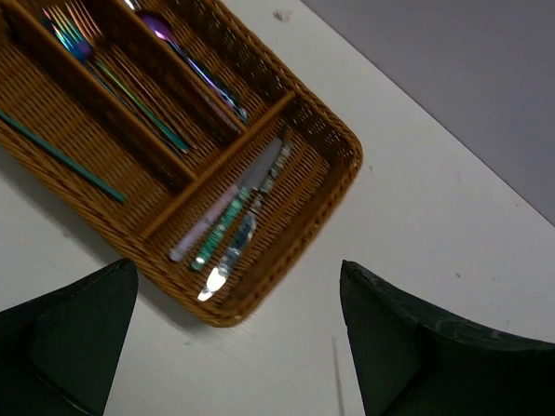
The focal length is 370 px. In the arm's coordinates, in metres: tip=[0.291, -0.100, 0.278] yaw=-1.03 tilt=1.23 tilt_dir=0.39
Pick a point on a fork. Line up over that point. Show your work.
Fork: pixel (72, 36)
Spot straight below the gripper: (152, 314)
Error right in the picture ≈ -0.118 m
Error up in the picture ≈ 0.299 m
Picture right, in the arm's axes = (cos(yaw), sin(yaw)) = (cos(-1.03), sin(-1.03)) = (0.515, -0.857)
Picture up, in the arm's axes = (-sin(yaw), cos(yaw)) = (0.857, 0.515)
Move = error right × picture right + error up × picture up = -0.118 × (0.515, -0.857) + 0.299 × (0.857, 0.515) = (0.195, 0.255) m
Goal = tip + move = (0.291, -0.100) + (0.195, 0.255) = (0.486, 0.155) m
Distance to move = √(0.195² + 0.255²) = 0.321 m
Already lined up (within 0.02 m)? 0.321 ≥ 0.02, so no
